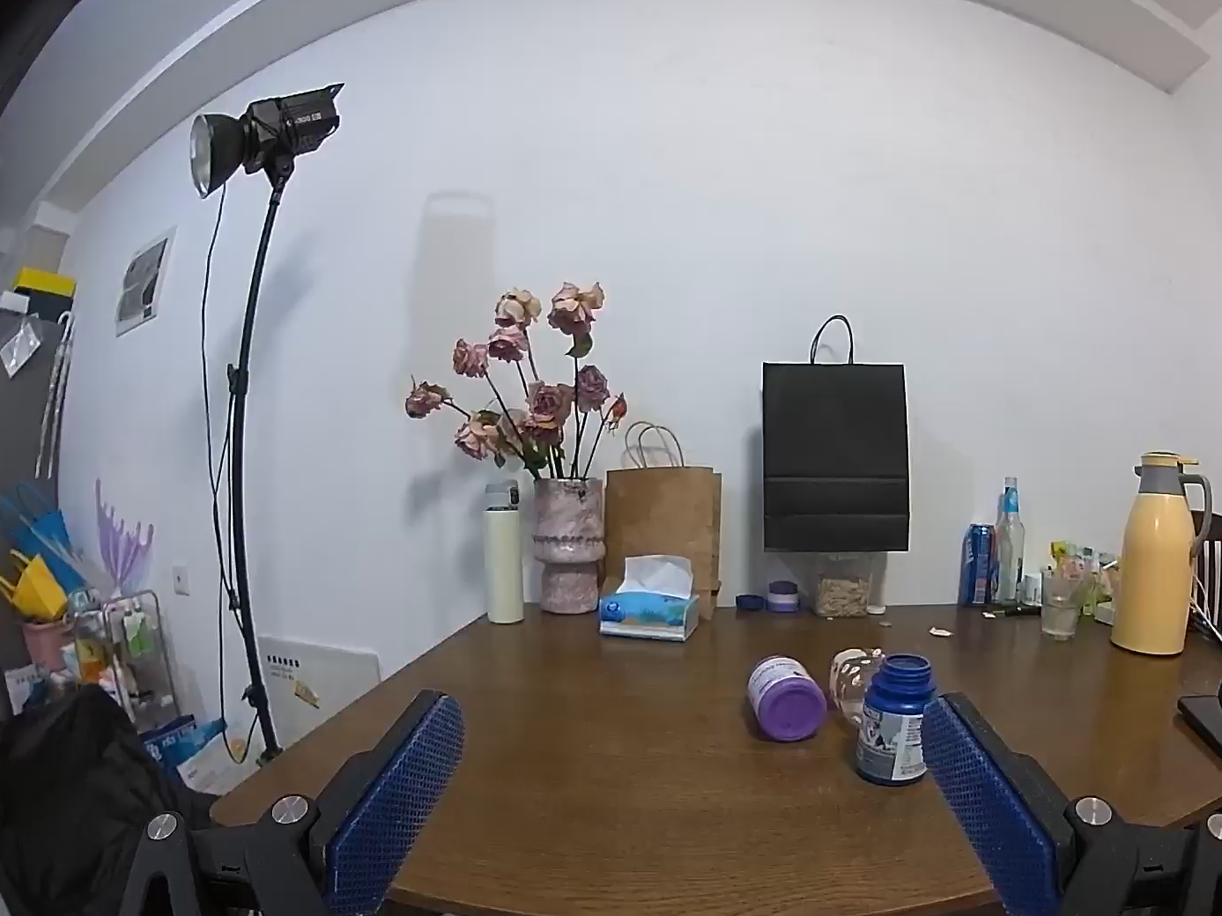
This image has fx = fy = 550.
Q1. Which has the larger distance to the camera, the brown wooden table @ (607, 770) or the tissue box?
A1. the tissue box

Q2. Hey, how wide's the purple bottle @ (785, 699)? I need it in millimetres. Write numbers in words.
A2. sixty-six millimetres

Q3. So how far away from us is the upright blue bottle @ (893, 721) in this picture? I need it in millimetres. Write numbers in words.
A3. three hundred seventy-seven millimetres

